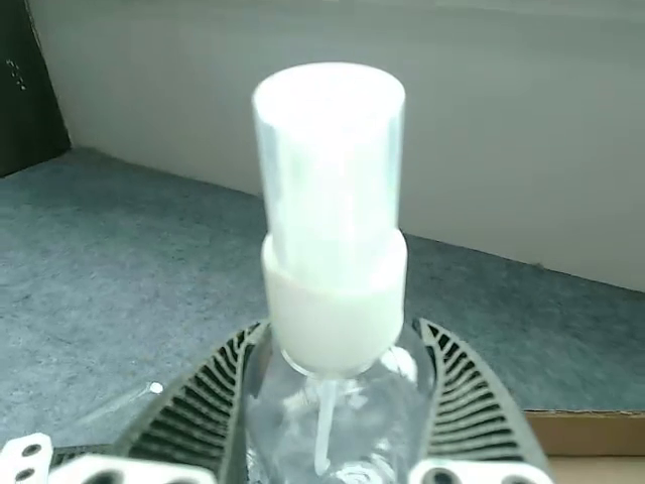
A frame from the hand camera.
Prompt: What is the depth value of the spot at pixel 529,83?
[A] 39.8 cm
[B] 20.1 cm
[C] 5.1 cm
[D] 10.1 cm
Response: A

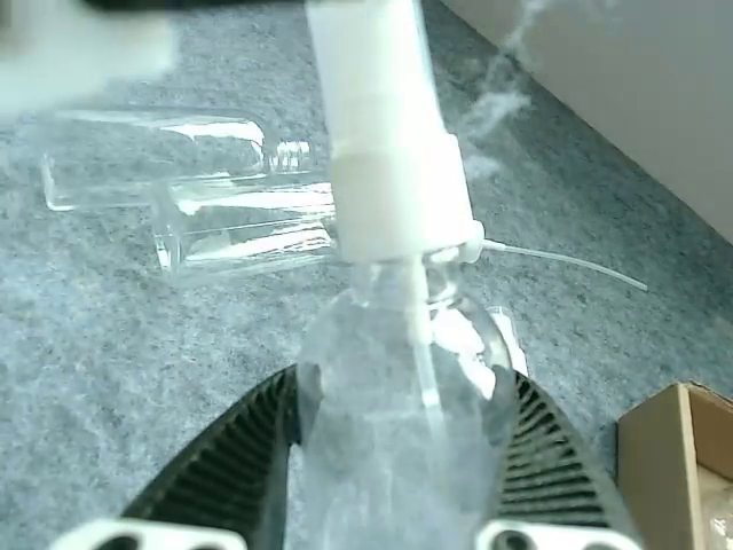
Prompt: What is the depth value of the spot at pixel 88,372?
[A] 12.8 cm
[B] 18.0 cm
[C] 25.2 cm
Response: B

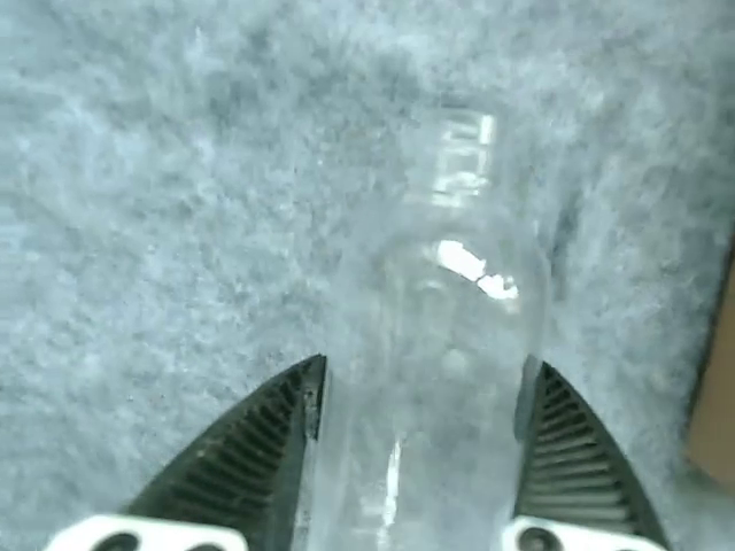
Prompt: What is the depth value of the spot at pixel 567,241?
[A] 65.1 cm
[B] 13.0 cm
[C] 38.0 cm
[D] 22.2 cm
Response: B

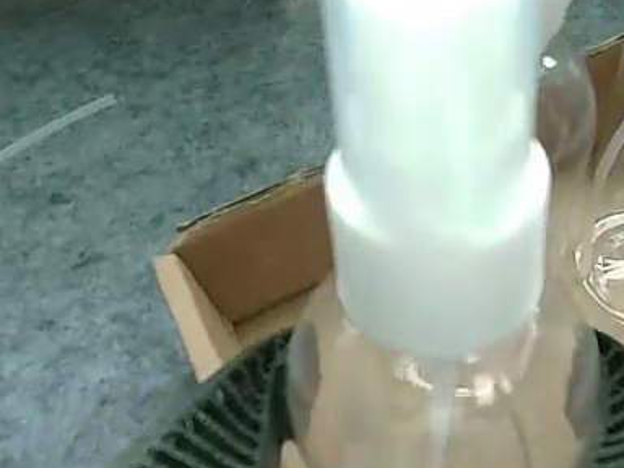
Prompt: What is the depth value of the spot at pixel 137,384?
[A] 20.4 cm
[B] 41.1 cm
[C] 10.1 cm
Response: A

